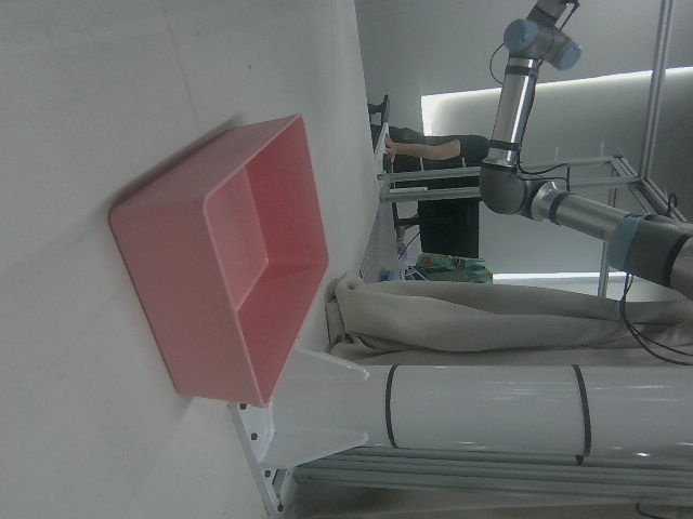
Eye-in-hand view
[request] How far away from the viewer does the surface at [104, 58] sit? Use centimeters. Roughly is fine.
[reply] 45
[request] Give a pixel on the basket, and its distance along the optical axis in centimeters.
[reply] [162, 270], 46 cm
